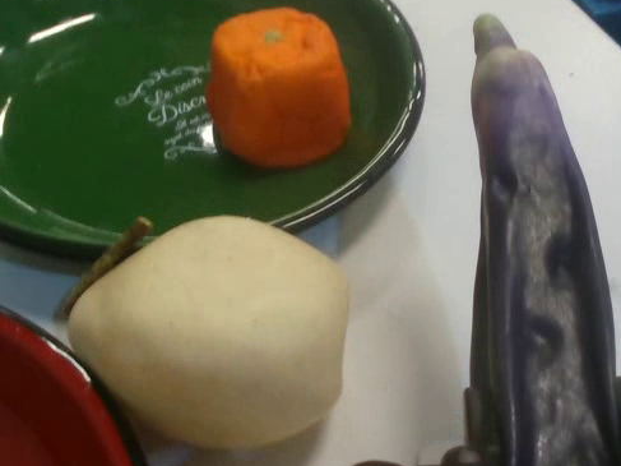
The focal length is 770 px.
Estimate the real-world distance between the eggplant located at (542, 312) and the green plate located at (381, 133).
about 0.188 m

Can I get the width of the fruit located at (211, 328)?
about 0.088 m

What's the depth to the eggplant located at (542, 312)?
about 0.175 m

